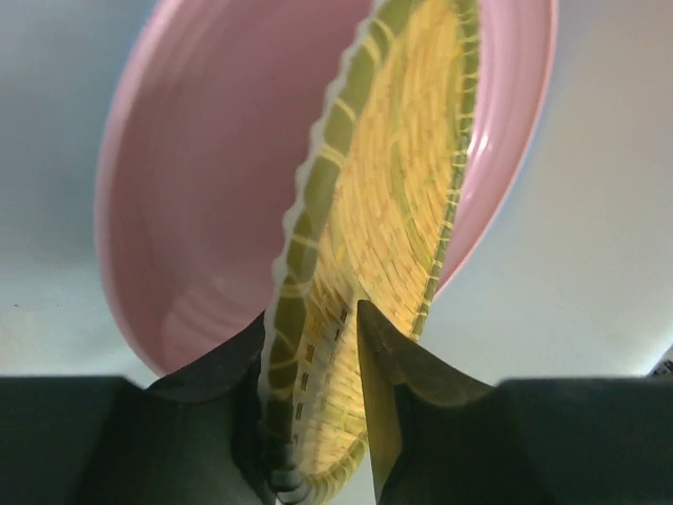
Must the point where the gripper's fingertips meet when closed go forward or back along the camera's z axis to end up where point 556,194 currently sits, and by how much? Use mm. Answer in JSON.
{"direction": "forward", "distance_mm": 59}

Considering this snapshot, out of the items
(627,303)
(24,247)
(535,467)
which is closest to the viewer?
(535,467)

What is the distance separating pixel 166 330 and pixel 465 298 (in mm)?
188

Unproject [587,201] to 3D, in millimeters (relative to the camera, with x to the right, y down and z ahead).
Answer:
(125, -27, 197)

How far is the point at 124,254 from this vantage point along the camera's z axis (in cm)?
10.8

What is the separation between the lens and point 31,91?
11.2 cm

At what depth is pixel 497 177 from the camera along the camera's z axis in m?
0.213

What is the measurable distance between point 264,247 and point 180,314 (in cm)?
3.9

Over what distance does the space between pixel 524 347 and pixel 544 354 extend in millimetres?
11

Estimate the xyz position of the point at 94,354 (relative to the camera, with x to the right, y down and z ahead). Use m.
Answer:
(-0.098, 0.041, 0.171)

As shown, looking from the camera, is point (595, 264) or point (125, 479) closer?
point (125, 479)

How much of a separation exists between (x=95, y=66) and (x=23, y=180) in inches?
1.60

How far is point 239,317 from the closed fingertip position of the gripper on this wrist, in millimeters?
37

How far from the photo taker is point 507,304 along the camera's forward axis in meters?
0.248

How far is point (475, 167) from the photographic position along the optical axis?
20.7cm

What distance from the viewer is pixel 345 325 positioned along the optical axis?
127mm

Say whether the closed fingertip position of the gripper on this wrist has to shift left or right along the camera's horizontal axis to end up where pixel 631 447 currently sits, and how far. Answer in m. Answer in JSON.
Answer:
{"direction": "right", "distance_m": 0.024}

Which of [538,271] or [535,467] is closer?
[535,467]

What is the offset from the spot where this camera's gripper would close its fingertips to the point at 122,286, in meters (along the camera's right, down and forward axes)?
(-0.054, -0.010, -0.039)

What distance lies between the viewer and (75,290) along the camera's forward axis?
15.1 centimetres

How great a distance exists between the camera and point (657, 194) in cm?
17.4

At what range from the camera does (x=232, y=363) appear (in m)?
0.086

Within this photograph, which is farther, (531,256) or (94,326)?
(531,256)

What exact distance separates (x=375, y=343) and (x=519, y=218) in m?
0.167

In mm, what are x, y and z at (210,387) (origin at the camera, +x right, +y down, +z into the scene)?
(-20, 23, 71)

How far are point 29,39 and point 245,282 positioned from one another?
0.316ft

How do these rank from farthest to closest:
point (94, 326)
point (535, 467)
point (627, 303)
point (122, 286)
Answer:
point (627, 303) > point (94, 326) > point (122, 286) > point (535, 467)
